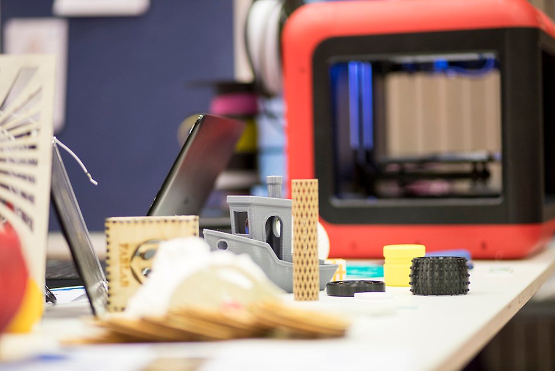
1. Planning a pinch grasp on the gray 3d printed boat: how wide is it? Report lengths in cm.
6.5cm
2. Planning a pinch grasp on the wooden slat object near (305,239): how wide is it? Report lengths in cm.
2.0cm
3. Taking depth into account, what's the distance between the wooden slat object near (305,239) and the white cable near (76,158)? Report lengths in cm.
22.8cm
4. Length of the small black round lid near (353,287)? Report lengths in cm.
5.4cm
5. Please, the length of the wooden slat object near (305,239)? Report lengths in cm.
10.5cm
